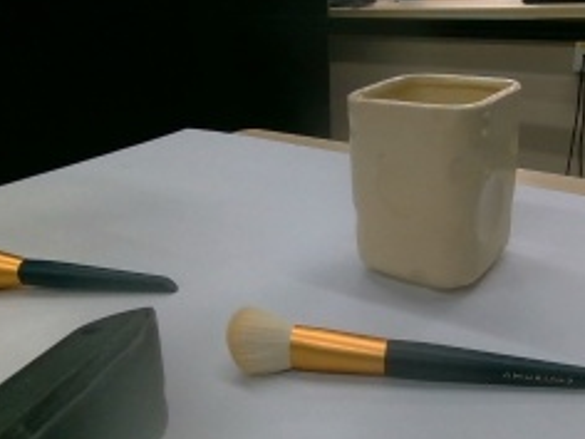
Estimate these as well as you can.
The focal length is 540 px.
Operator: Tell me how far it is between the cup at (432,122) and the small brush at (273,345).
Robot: approximately 0.134 meters
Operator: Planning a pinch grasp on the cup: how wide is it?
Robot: approximately 0.095 meters
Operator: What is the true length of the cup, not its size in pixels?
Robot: approximately 0.134 meters
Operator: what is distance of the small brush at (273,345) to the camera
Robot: approximately 0.253 meters
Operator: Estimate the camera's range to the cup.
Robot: approximately 0.268 meters
